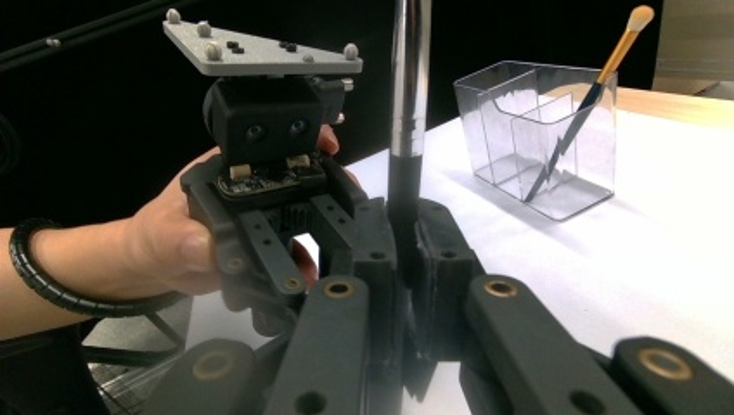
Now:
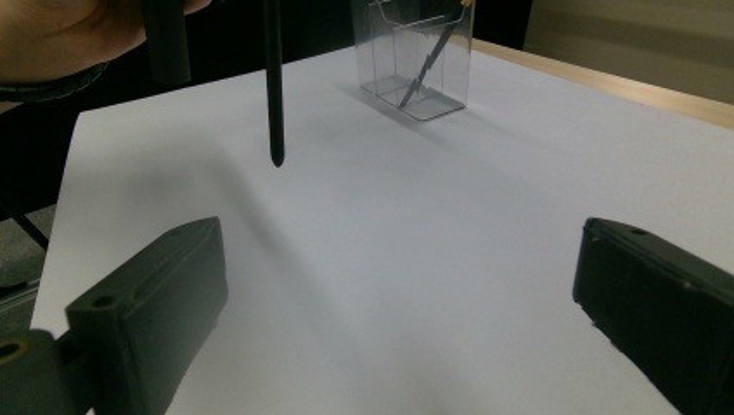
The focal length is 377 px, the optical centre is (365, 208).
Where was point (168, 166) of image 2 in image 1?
hidden
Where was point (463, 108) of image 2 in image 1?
[610, 196]
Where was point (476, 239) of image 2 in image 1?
out of view
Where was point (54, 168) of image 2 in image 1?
hidden
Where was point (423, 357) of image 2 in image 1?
out of view
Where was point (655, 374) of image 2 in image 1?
on the gripper
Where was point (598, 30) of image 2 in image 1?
out of view
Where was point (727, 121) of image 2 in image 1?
out of view
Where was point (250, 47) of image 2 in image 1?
[352, 124]
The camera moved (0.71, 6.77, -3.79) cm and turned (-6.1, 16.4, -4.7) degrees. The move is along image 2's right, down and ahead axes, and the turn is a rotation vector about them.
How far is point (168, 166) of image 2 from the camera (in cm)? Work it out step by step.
Match in image 1: hidden, so can't triangulate
Depth ≈ 34.1 cm
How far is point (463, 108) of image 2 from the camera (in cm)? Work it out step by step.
Match in image 1: (610, 196)
Lens distortion: small
Without the rotation = (610, 196) rotated by (6.1, -16.4, 4.7) degrees = (480, 173)
Shift in y = 173 − 108 = 65 px
Pixels from centre = 173 − 208 = -35 px
Depth = (focal length × move down − pixels from centre × move ahead) ÷ shift = (377 × 6.77 − (-35) × (-3.79)) ÷ 65 = (2552.29 − 132.65) ÷ 65 = 2419.64 ÷ 65 = 37.2 cm
